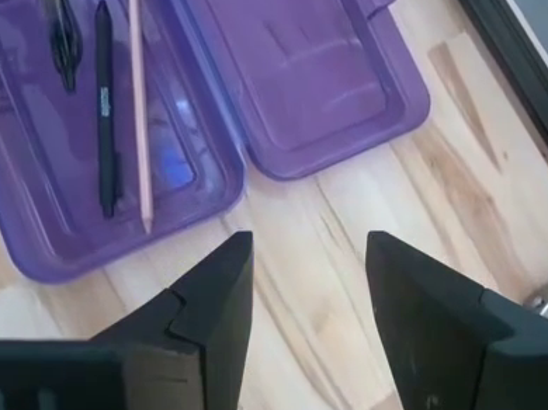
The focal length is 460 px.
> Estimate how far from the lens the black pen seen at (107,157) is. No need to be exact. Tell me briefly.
I'd say 0.28 metres.
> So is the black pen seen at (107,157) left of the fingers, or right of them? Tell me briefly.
Left, I think.
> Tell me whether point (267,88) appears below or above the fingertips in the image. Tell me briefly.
Point (267,88) appears above the fingertips in the image.
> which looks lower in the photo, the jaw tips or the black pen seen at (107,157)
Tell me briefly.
In the photo, the jaw tips appear lower than the black pen seen at (107,157).
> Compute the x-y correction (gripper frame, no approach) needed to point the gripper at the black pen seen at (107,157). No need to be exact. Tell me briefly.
Move the gripper 0.11 metres left and 0.04 metres down.
